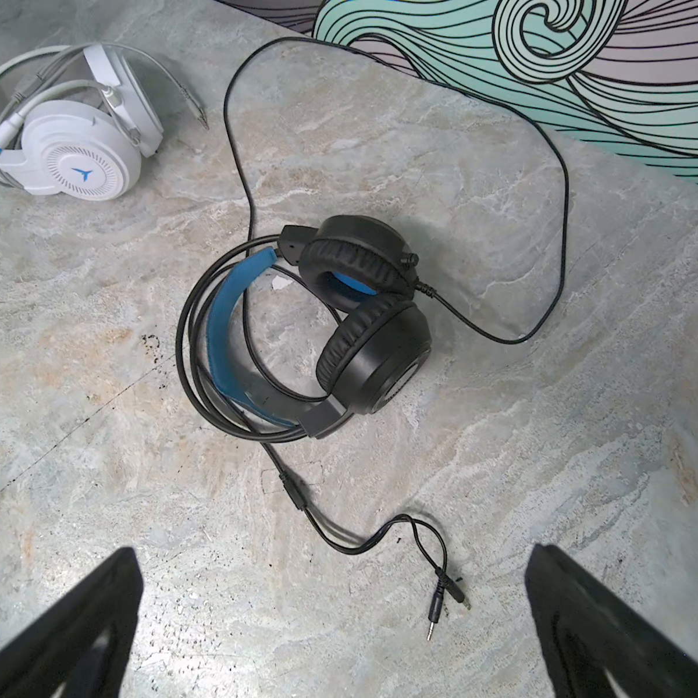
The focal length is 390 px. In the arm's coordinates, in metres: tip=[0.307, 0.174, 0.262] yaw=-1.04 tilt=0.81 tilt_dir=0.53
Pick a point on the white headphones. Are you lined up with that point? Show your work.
White headphones: at (79, 151)
Where the gripper would land if it went straight down: (330, 514)
Gap right in the picture ≈ -0.233 m
Gap up in the picture ≈ 0.302 m
Picture right, in the arm's axes = (cos(yaw), sin(yaw)) = (cos(-1.04), sin(-1.04)) = (0.506, -0.862)
Picture up, in the arm's axes = (-sin(yaw), cos(yaw)) = (0.862, 0.506)
Move = gap right * picture right + gap up * picture up = -0.233 * (0.506, -0.862) + 0.302 * (0.862, 0.506) = (0.142, 0.354) m
New position = tip + move = (0.307, 0.174) + (0.142, 0.354) = (0.449, 0.528) m
Length of the move = sqrt(0.142^2 + 0.354^2) = 0.381 m
Lined up (within 0.02 m)? 0.381 >= 0.02, so no
